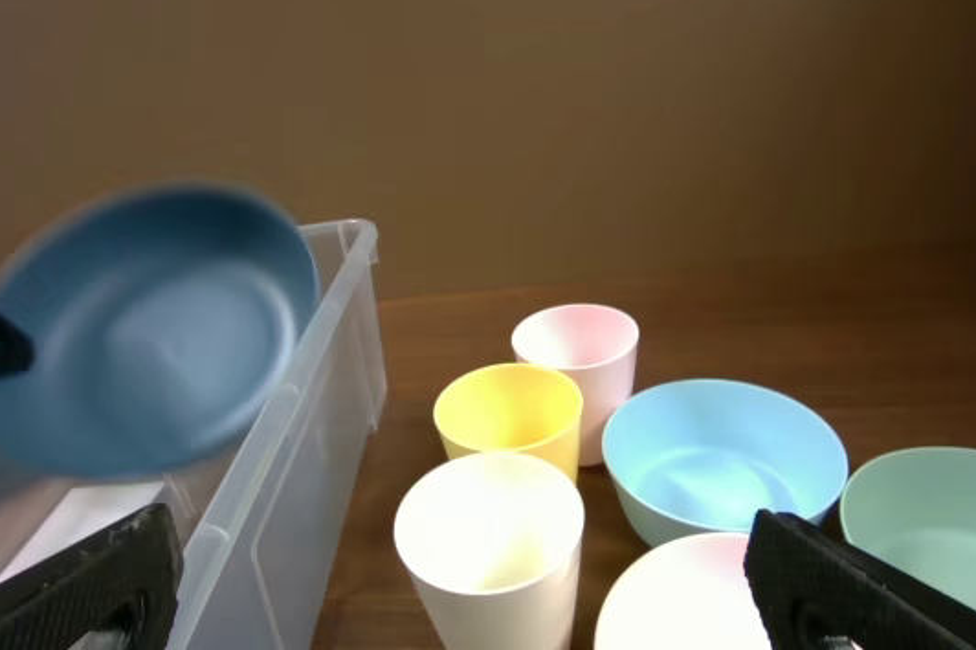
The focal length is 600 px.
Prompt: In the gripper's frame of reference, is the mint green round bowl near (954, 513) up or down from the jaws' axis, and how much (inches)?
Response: The gripper should go 5.4 inches down.

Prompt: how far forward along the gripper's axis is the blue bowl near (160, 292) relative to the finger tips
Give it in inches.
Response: Close to 9.7 inches.

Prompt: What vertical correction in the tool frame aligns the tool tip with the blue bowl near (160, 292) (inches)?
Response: Move the gripper 2.3 inches down.

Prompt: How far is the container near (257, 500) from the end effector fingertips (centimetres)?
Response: Close to 13.0 centimetres.

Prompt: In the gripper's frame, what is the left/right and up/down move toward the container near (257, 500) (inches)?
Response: Move 2.9 inches to the left and 2.6 inches down.

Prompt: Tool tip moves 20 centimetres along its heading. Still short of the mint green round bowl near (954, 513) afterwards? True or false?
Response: False

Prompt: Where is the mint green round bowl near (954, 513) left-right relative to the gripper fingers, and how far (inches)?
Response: My estimate is 9.1 inches to the right.

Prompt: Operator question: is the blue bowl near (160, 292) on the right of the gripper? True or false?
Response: False

